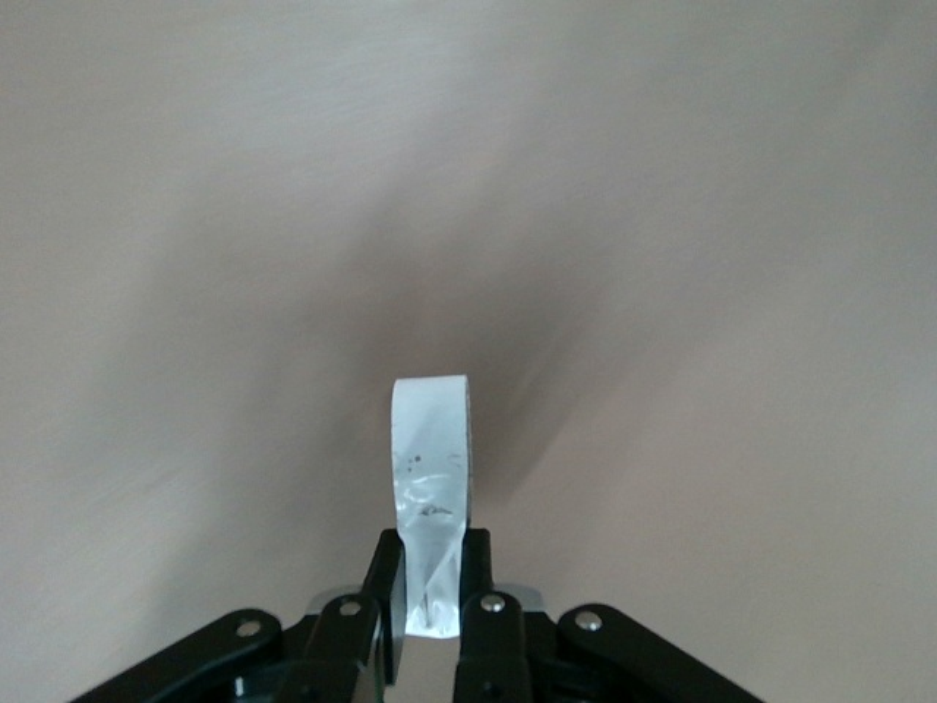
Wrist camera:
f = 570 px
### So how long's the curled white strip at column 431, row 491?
Roughly 6.7 cm at its longest.

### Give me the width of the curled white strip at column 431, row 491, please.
It's about 1.9 cm across.

